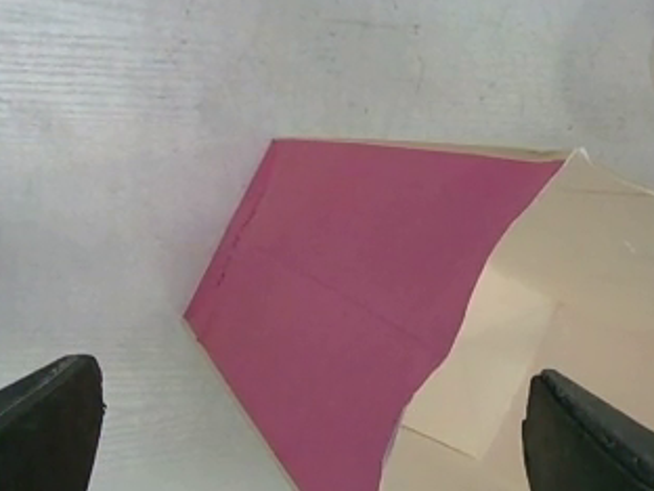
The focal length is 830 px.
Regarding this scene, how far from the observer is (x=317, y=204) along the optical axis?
1.063ft

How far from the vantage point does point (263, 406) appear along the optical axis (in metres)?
0.270

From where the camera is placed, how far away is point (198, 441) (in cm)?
44.4

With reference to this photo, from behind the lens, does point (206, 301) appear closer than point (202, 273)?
Yes

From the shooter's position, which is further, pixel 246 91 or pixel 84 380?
pixel 246 91

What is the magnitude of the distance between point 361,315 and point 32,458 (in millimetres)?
134

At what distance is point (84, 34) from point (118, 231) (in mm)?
97

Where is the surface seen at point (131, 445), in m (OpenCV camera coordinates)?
(-0.104, 0.106, 0.433)

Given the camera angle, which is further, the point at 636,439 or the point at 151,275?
the point at 151,275

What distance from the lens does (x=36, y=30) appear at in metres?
0.398

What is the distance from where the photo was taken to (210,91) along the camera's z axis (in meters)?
0.428

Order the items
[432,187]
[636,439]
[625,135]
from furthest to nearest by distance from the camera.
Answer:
1. [625,135]
2. [432,187]
3. [636,439]

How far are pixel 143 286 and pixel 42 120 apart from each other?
0.095 m

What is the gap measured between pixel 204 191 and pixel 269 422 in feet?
0.651

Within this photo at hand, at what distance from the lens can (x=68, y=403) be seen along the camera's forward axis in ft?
0.432

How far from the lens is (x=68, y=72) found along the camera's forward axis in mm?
404

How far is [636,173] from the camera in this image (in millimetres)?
520

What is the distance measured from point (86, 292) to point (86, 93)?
9.9 centimetres

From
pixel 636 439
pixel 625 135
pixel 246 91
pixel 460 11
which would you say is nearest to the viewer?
pixel 636 439

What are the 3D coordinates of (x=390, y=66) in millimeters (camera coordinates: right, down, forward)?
(35, -98, 459)

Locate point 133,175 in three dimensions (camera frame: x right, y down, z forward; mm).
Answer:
(-98, -35, 419)

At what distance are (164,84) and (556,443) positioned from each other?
1.105 feet

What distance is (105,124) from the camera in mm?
412
